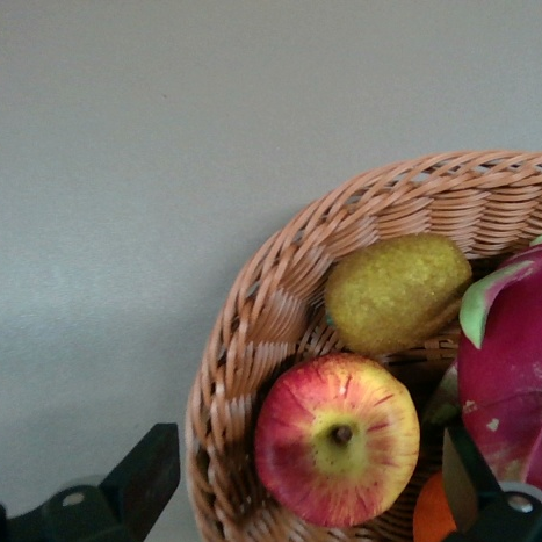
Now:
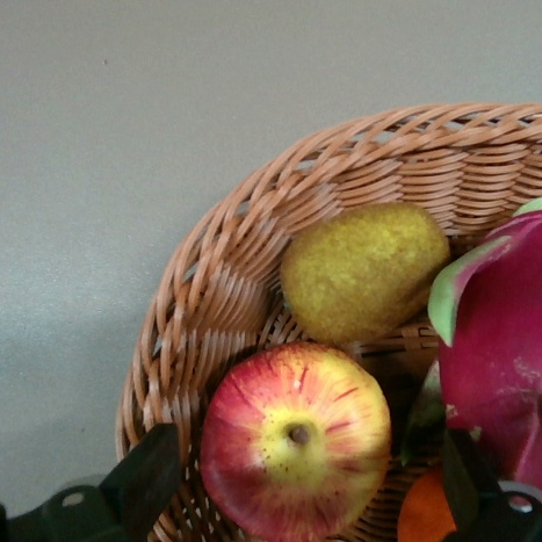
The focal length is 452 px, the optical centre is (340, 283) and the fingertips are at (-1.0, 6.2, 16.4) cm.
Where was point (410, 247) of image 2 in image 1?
[440, 274]
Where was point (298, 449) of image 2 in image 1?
[342, 446]
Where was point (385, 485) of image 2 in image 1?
[412, 479]
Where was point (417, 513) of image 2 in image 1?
[429, 506]
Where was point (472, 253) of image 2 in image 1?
[499, 273]
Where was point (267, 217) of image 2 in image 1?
[318, 245]
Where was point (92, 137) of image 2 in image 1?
[151, 163]
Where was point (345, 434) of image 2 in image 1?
[383, 434]
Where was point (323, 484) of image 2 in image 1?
[363, 476]
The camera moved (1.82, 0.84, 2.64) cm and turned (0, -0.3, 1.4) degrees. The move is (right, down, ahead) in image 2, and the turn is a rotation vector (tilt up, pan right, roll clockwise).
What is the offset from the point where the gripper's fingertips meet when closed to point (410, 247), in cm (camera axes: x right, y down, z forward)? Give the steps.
Match in image 1: (440, 274)
Lens distortion: small
Without the rotation = (440, 274) rotated by (0, 0.3, -1.4) degrees = (442, 272)
Shift in x = 442 - 410 = 32 px
Pixels from centre = 442 - 340 = 102 px
Depth = (focal length * move right - pixels from centre * move ahead) / shift = (452 * 1.82 - 102 * 2.64) / 32 = (822.64 - 269.28) / 32 = 553.36 / 32 = 17.3 cm
Right of the camera = (x - centre x) * depth / focal length = (410 - 340) * 17.3 / 452 = 2.7 cm
Down from the camera = (y - centre y) * depth / focal length = (247 - 283) * 17.3 / 452 = -1.4 cm
From the fingertips = (right, down, depth) - fingertips = (2.7, -1.4, 17.3) - (-1.0, 6.2, 16.4) = (3.7, -7.6, 0.9) cm
If I closed now, would that point be between the fingertips? no
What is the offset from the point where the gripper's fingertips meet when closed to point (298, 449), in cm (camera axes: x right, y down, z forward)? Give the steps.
Match in image 1: (342, 446)
Lens distortion: small
Without the rotation = (342, 446) rotated by (0, 0.3, -1.4) degrees = (348, 446)
Shift in x = 348 - 298 = 50 px
Pixels from centre = 348 - 340 = 8 px
Depth = (focal length * move right - pixels from centre * move ahead) / shift = (452 * 1.82 - 8 * 2.64) / 50 = (822.64 - 21.12) / 50 = 801.52 / 50 = 16.0 cm
Right of the camera = (x - centre x) * depth / focal length = (298 - 340) * 16.0 / 452 = -1.5 cm
Down from the camera = (y - centre y) * depth / focal length = (449 - 283) * 16.0 / 452 = 5.9 cm
From the fingertips = (right, down, depth) - fingertips = (-1.5, 5.9, 16.0) - (-1.0, 6.2, 16.4) = (-0.5, -0.3, -0.4) cm
If I closed now, would that point be between the fingertips? yes
